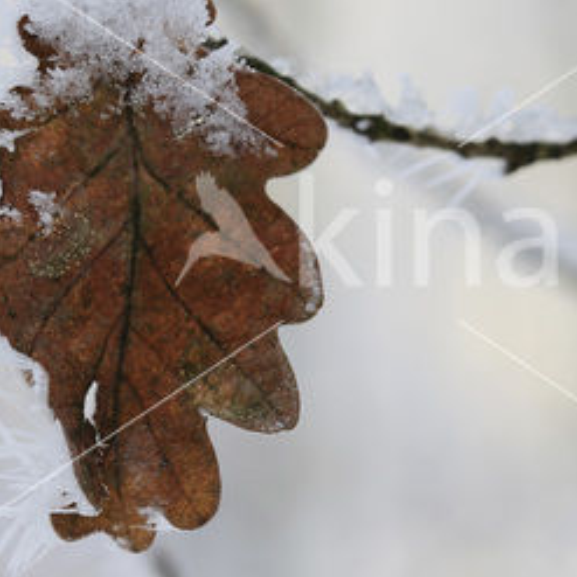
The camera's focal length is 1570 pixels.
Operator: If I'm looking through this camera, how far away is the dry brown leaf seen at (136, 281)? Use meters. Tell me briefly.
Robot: Roughly 0.246 m.
